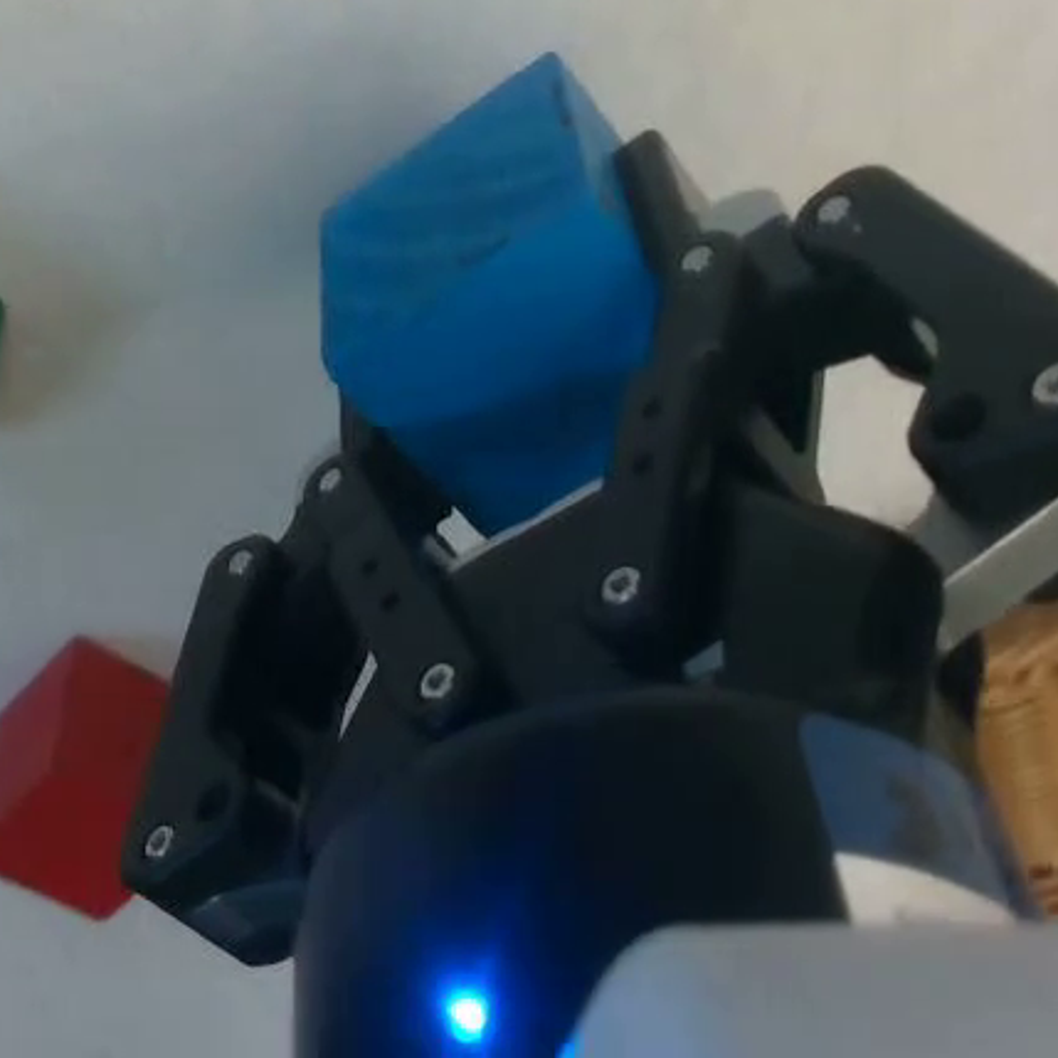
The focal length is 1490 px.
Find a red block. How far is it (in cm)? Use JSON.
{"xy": [67, 748], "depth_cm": 39.4}
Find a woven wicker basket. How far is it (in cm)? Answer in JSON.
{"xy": [1044, 701], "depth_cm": 41.9}
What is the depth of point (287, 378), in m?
0.369
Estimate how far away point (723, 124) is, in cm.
32.7
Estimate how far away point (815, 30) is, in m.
0.314
